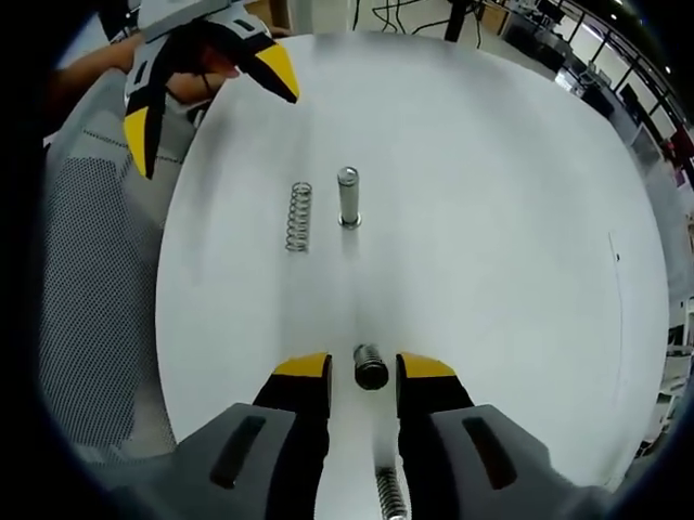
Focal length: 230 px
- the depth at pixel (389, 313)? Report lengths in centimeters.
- Roughly 15.1 cm
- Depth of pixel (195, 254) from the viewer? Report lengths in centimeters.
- Roughly 16.2 cm
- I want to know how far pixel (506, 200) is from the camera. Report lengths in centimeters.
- Roughly 17.9 cm
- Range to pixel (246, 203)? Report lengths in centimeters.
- Roughly 17.5 cm
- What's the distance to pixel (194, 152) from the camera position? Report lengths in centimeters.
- Roughly 19.7 cm
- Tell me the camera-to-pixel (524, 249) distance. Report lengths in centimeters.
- Roughly 16.6 cm
